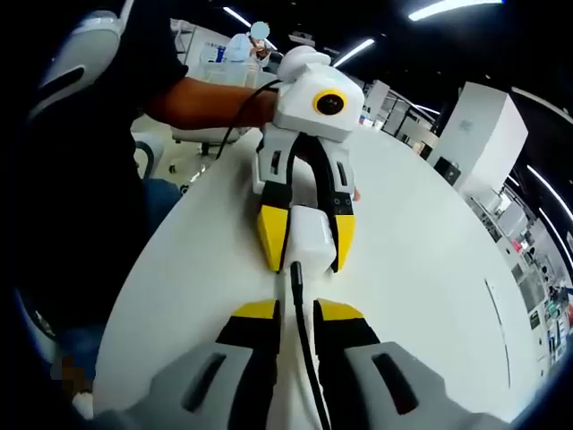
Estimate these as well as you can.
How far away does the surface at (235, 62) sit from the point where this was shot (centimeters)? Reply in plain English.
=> 120.3 centimeters, roughly.
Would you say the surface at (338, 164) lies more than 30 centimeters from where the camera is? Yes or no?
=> No.
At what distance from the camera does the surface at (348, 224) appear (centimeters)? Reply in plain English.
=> The surface at (348, 224) sits about 17.4 centimeters away.
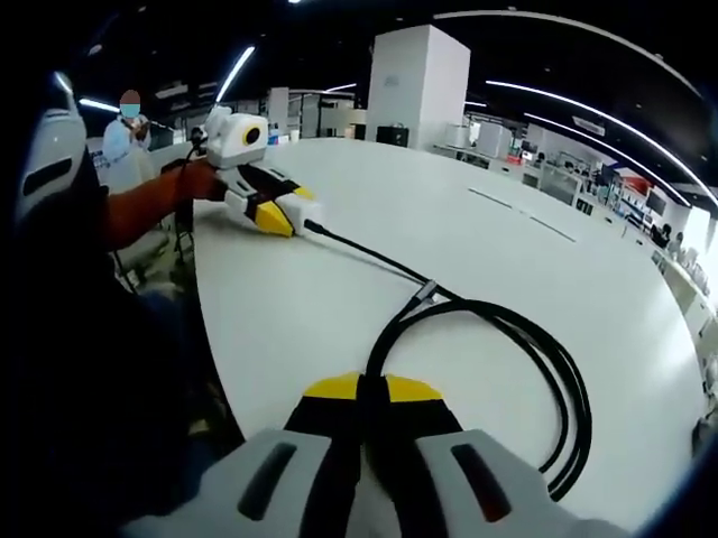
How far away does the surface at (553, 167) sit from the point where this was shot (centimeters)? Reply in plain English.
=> 149.2 centimeters, roughly.
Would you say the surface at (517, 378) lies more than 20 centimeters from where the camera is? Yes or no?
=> No.
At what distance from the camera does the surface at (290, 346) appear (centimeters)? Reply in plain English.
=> The surface at (290, 346) sits about 14.2 centimeters away.
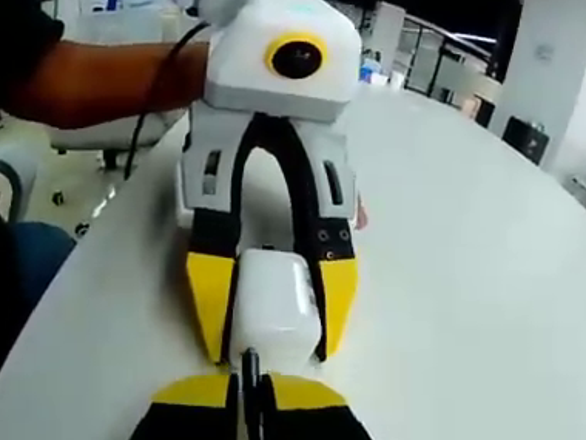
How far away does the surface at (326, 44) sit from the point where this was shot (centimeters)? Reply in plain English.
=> 14.0 centimeters, roughly.
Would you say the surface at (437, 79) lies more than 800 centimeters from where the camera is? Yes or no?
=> No.
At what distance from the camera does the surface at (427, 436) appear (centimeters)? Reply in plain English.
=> The surface at (427, 436) sits about 13.0 centimeters away.
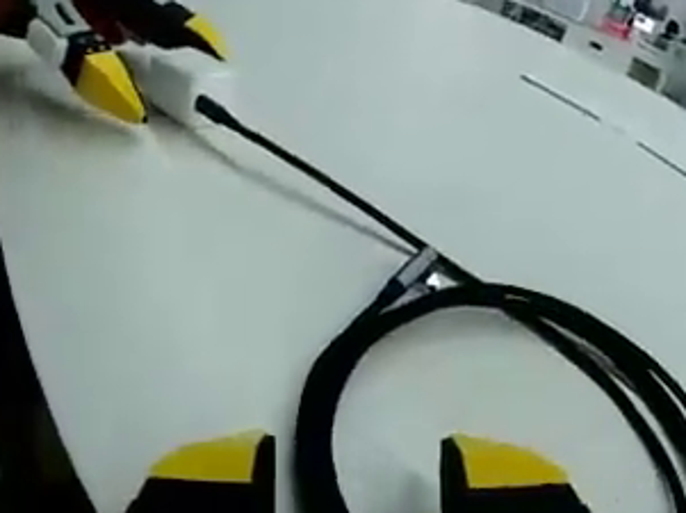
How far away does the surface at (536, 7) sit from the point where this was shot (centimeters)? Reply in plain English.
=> 219.5 centimeters, roughly.
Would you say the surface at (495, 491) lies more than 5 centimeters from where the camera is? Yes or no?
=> Yes.
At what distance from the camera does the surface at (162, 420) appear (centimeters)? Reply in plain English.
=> The surface at (162, 420) sits about 12.7 centimeters away.
